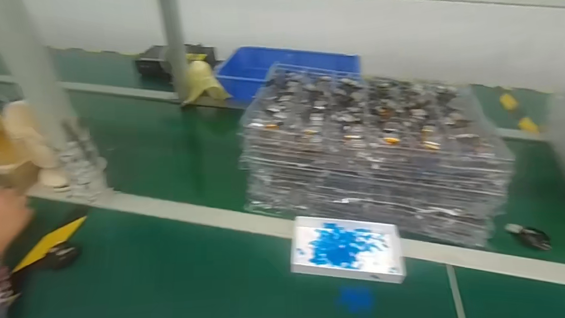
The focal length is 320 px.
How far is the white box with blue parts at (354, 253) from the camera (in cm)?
55.3
